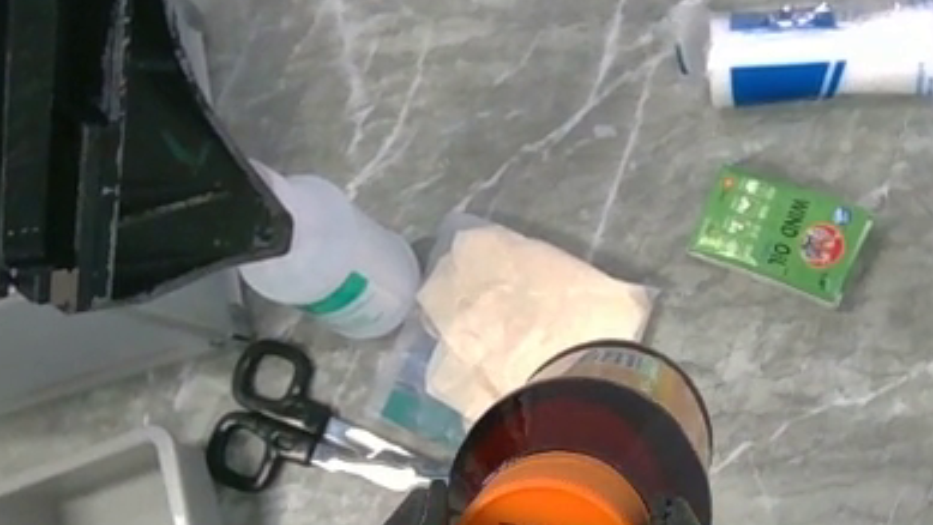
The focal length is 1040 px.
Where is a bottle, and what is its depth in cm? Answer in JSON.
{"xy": [346, 274], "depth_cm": 36.3}
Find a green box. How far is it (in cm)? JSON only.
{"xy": [783, 233], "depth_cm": 36.5}
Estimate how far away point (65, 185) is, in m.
0.249
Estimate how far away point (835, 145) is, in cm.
38.5
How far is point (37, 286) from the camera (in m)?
0.246
